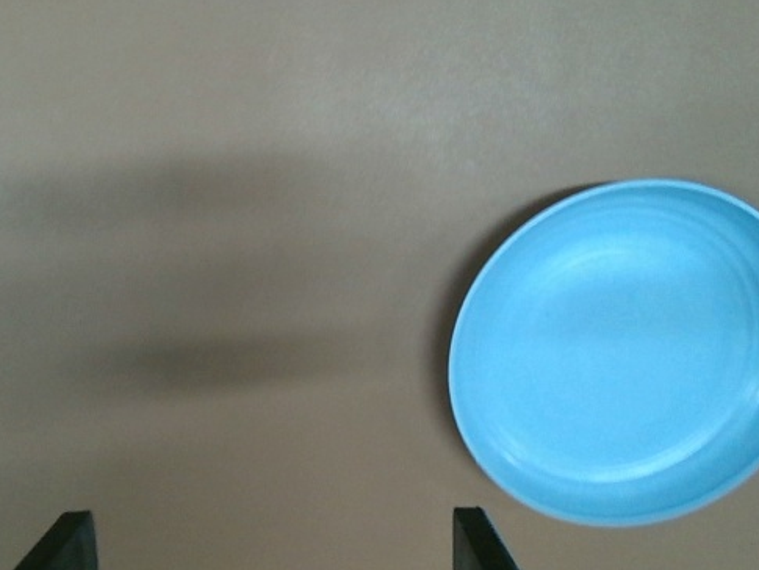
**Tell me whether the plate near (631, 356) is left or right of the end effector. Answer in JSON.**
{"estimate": "right"}

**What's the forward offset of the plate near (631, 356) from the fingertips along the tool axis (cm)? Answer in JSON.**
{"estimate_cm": 18.0}

